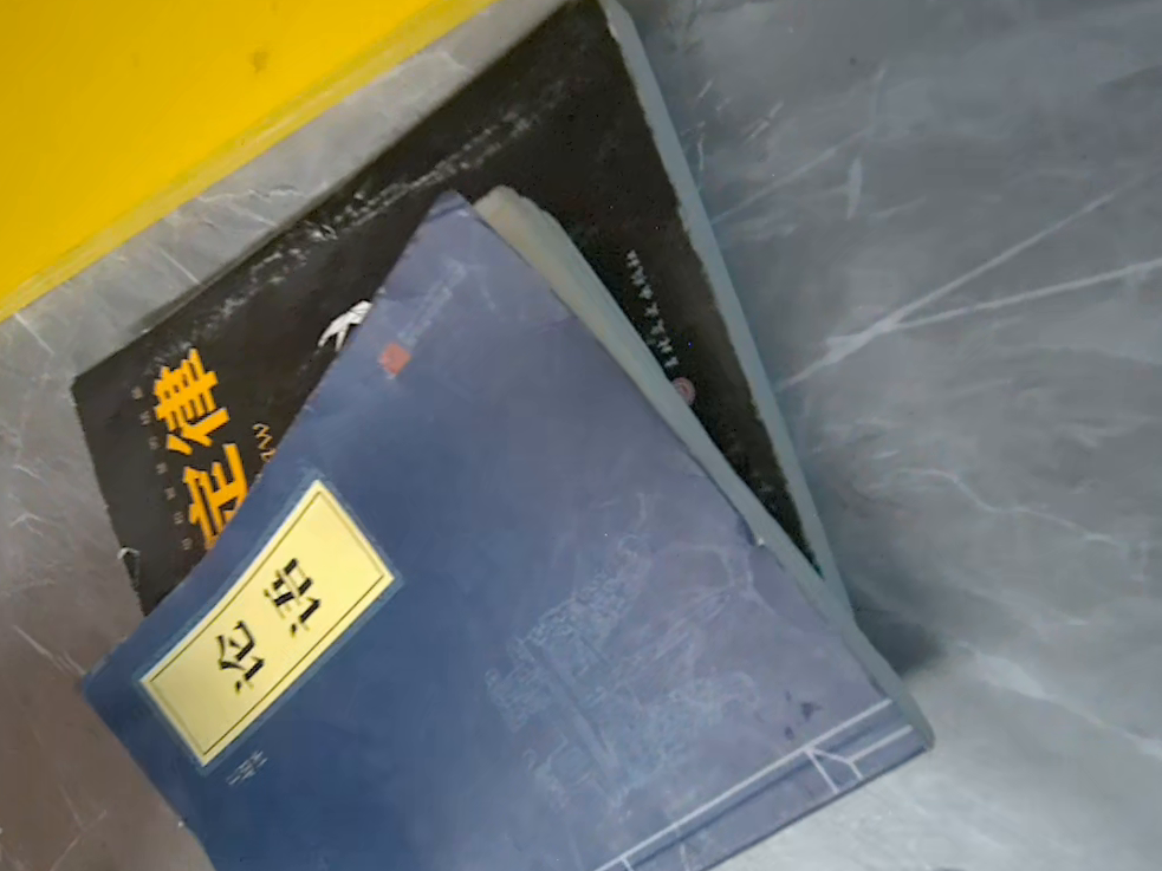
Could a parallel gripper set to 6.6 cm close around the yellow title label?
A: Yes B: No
A: Yes
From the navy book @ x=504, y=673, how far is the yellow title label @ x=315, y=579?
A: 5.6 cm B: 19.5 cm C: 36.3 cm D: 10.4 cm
A: 5.6 cm
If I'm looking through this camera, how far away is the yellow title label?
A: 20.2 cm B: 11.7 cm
A: 20.2 cm
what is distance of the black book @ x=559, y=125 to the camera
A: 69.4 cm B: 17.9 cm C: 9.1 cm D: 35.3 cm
B: 17.9 cm
